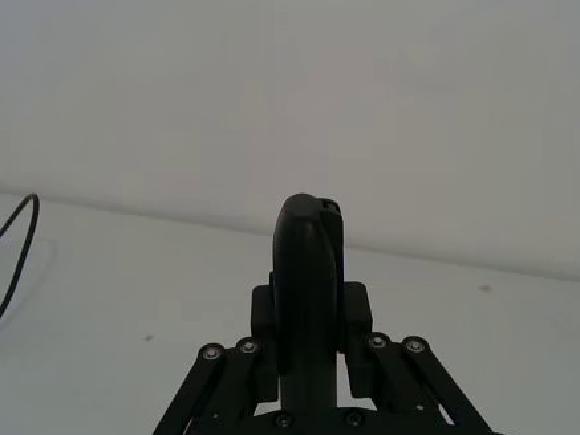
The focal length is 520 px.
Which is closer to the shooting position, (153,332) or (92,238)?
(153,332)

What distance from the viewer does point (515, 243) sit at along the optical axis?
458 mm

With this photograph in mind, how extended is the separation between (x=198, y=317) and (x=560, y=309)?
26.7cm

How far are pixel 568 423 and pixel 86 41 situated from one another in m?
0.497

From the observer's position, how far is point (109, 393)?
0.309 m

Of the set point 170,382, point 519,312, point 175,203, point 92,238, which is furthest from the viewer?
point 175,203

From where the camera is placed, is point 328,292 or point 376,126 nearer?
point 328,292

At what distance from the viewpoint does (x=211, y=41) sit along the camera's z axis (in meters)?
0.459

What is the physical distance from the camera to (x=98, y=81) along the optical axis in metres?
0.508

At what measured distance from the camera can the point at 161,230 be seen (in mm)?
455

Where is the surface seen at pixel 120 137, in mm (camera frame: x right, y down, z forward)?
(-174, -82, 529)

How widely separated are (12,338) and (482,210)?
37.6cm

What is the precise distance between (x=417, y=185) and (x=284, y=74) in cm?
15.3

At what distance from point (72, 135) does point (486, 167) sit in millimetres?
412

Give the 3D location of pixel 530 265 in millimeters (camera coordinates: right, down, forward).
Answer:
(213, 43, 463)

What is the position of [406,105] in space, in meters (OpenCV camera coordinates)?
(0.098, -0.094, 0.434)

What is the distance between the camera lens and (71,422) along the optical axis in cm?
29.2

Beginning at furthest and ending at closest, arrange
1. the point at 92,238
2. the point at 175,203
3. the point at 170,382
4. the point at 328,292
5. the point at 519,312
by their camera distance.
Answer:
1. the point at 175,203
2. the point at 92,238
3. the point at 519,312
4. the point at 170,382
5. the point at 328,292

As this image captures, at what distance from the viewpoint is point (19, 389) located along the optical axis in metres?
0.307

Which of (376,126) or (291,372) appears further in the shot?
(376,126)

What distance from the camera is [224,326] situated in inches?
14.17

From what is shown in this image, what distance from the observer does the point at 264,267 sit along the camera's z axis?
42.0cm

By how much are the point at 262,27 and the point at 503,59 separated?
19.8 centimetres
